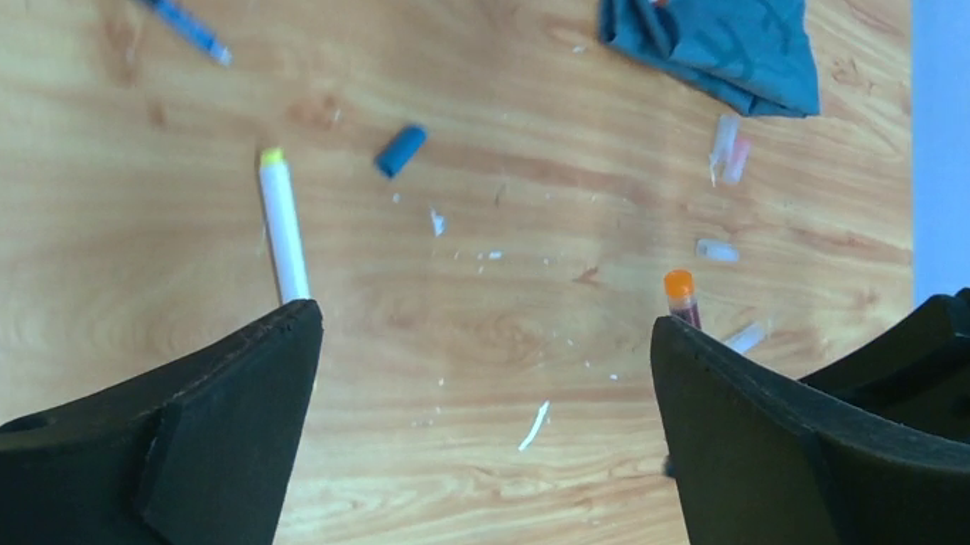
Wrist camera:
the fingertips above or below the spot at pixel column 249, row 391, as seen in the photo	above
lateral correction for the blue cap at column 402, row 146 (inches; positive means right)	-1.8
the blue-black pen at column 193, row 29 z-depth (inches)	10.4
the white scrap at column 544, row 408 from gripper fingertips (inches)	9.6
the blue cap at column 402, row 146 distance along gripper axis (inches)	6.3
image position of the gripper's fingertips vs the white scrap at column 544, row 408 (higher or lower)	higher
